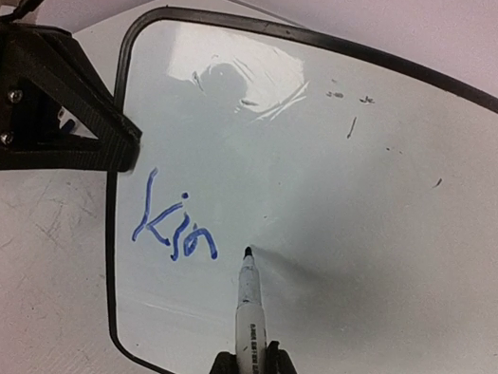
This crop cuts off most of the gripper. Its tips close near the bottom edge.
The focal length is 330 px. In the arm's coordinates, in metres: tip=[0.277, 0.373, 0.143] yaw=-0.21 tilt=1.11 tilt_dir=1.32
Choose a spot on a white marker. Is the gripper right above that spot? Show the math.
White marker: at (249, 319)
Spot straight below the gripper: (257, 366)
Error right in the picture ≈ -0.003 m
Error up in the picture ≈ 0.014 m
Picture right, in the arm's axes = (cos(yaw), sin(yaw)) = (cos(-0.21), sin(-0.21)) = (0.978, -0.208)
Picture up, in the arm's axes = (-sin(yaw), cos(yaw)) = (0.208, 0.978)
Move = error right × picture right + error up × picture up = -0.003 × (0.978, -0.208) + 0.014 × (0.208, 0.978) = (0.000, 0.014) m
New position = tip + move = (0.277, 0.373) + (0.000, 0.014) = (0.277, 0.387) m
Length of the move = √(0.000² + 0.014²) = 0.014 m
Lined up (within 0.02 m)? 0.014 < 0.02, so yes
